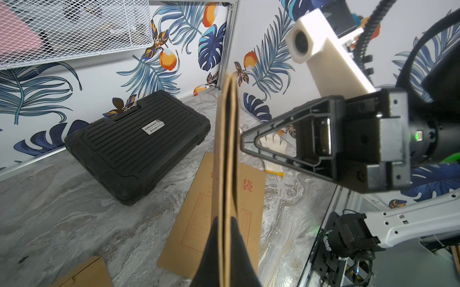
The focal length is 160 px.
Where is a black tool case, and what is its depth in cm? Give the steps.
Position in the image: (128, 148)
Edges: (94, 177), (176, 98)
Size in pixels = sqrt((176 - 94)^2 + (177 - 98)^2) = 114 px
Physical size: about 36.2 cm
Distance = focal length * physical size / size in pixels = 160 * 36.2 / 114 = 50.8 cm
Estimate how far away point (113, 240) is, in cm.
38.6
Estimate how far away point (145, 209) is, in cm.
44.1
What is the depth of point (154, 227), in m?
0.419
